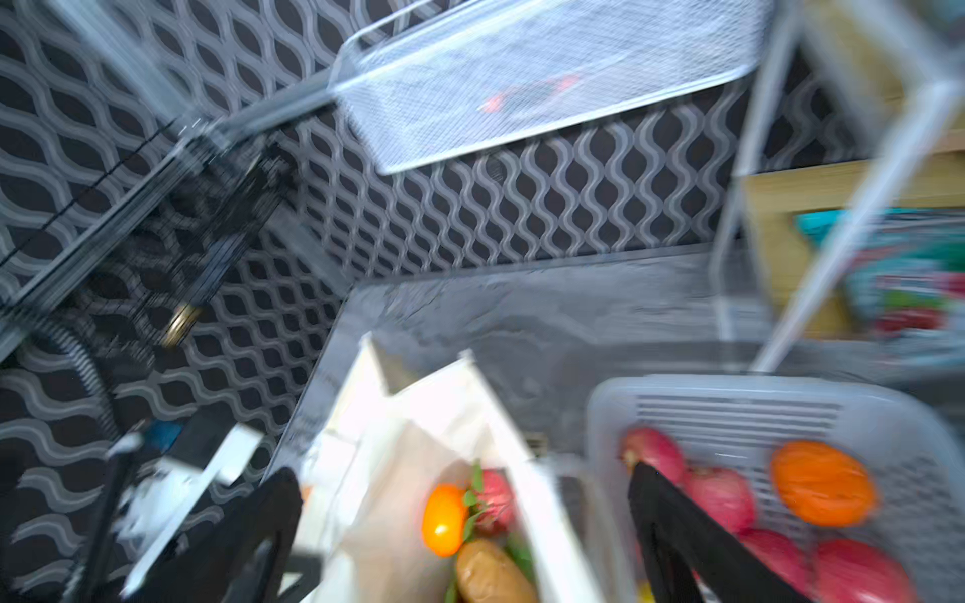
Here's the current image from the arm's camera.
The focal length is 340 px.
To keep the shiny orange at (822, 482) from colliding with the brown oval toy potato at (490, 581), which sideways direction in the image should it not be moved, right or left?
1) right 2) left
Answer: 2
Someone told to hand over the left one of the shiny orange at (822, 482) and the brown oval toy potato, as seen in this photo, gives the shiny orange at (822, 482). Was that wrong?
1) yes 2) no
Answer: 1
